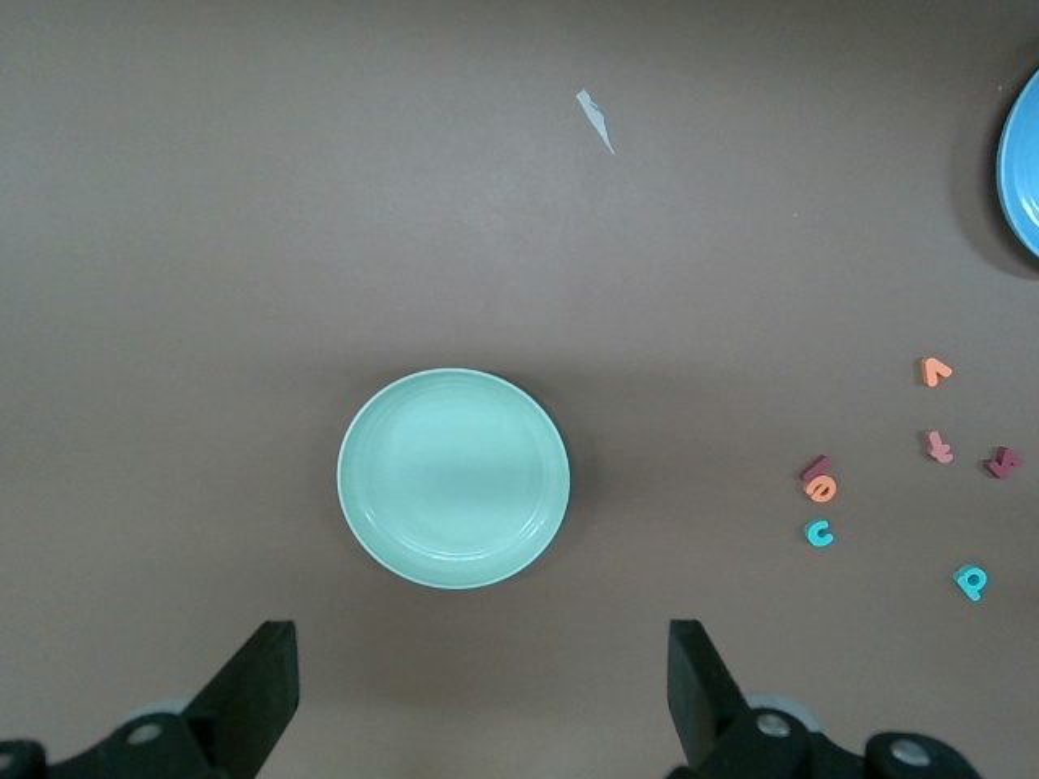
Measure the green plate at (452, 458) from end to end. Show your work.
Actual span ≈ 19.7 cm
Edges: (338, 478), (569, 478)
Span in pixels = 569 − 338 = 231 px
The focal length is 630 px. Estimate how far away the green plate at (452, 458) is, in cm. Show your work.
Distance = focal length × actual span ÷ span in pixels = 630 × 19.7 ÷ 231 = 53.7 cm
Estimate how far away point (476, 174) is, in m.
0.510
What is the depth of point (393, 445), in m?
0.548
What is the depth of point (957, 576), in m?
0.582
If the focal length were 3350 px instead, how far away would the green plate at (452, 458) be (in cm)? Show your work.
Distance = focal length × actual span ÷ span in pixels = 3350 × 19.7 ÷ 231 = 285.7 cm
